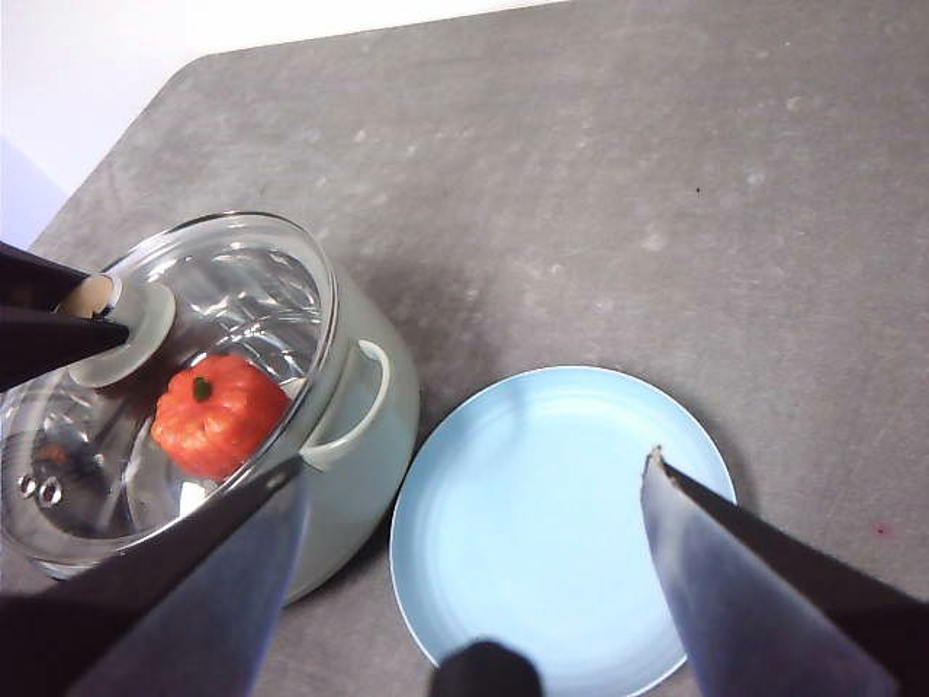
<question>If the photo were mistakenly rotated 180 degrees and then flipped top-to-bottom, which side of centre would the lid be on, right or left?</question>
<answer>right</answer>
<question>If the photo were rotated a quarter turn clockwise, would the lid end up nearer the bottom or top?</question>
<answer>top</answer>
<question>If the orange pumpkin were moved farther out on its current side of the gripper, which way would it go in the image, right or left?</question>
<answer>left</answer>
